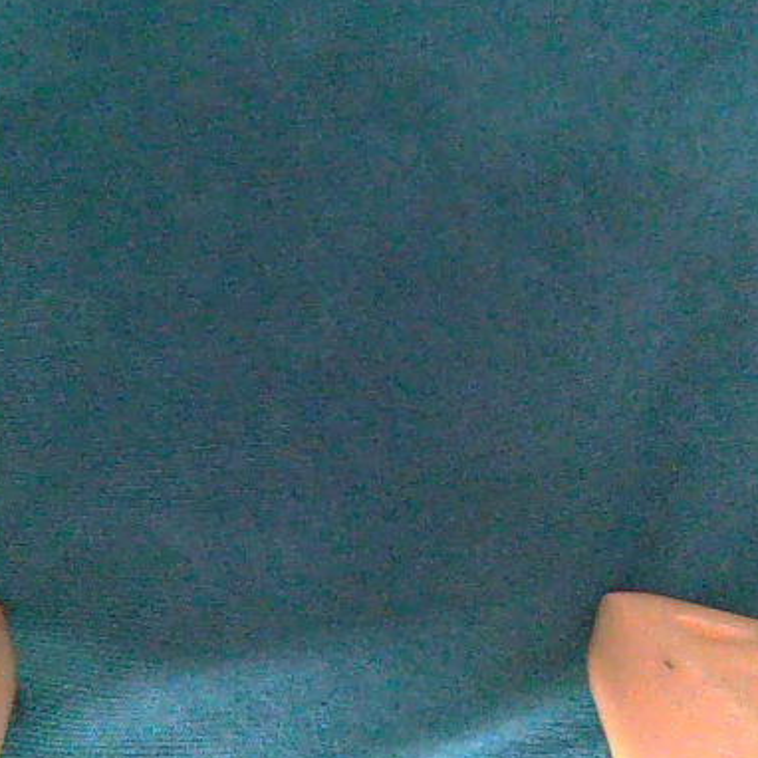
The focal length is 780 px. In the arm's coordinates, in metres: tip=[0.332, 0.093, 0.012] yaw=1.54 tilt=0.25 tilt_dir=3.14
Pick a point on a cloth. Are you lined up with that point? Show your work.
Cloth: at (286, 280)
Where the gripper would land: (305, 635)
Offset right in the image ≈ -0.001 m
Offset up in the image ≈ 0.043 m
Image right, in the arm's axes = (cos(yaw), sin(yaw)) = (cos(1.54), sin(1.54)) = (0.031, 1.000)
Image up, in the arm's axes = (-sin(yaw), cos(yaw)) = (-1.000, 0.031)
Move = offset right × image right + offset up × image up = -0.001 × (0.031, 1.000) + 0.043 × (-1.000, 0.031) = (-0.043, 0.000) m
New position = tip + move = (0.332, 0.093) + (-0.043, 0.000) = (0.289, 0.093) m
Length of the move = √((-0.043)² + 0.000²) = 0.043 m
Lined up (within 0.02 m)? 0.043 ≥ 0.02, so no
